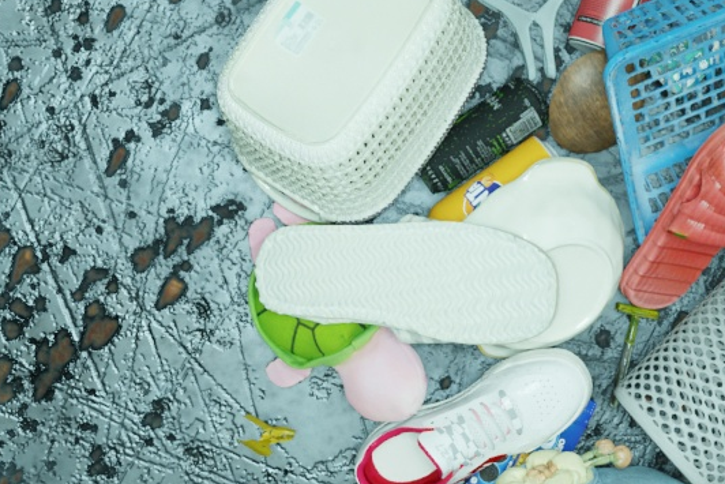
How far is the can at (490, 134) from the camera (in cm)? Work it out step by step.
Edges: (421, 178), (540, 92)
True size across the line of sight ≈ 13.9 cm
Apparent size = √((540 - 421)² + (178 - 92)²) = 147 px
Focal length ≈ 1250 px
Distance = focal length × true size / apparent size = 1250 × 13.9 / 147 = 118.2 cm
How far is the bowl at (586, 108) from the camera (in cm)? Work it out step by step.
Edges: (584, 54), (595, 152)
True size across the line of sight ≈ 9.3 cm
Apparent size = √((595 - 584)² + (152 - 54)²) = 99 px
Distance = focal length × true size / apparent size = 1250 × 9.3 / 99 = 117.4 cm
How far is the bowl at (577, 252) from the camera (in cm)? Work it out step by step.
Edges: (547, 159), (546, 346)
True size across the line of sight ≈ 17.4 cm
Apparent size = √((547 - 546)² + (346 - 159)²) = 187 px
Distance = focal length × true size / apparent size = 1250 × 17.4 / 187 = 116.3 cm
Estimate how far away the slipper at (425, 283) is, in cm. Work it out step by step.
Edges: (254, 275), (558, 287)
True size across the line of sight ≈ 26.5 cm
Apparent size = √((558 - 254)² + (287 - 275)²) = 304 px
Distance = focal length × true size / apparent size = 1250 × 26.5 / 304 = 109.0 cm
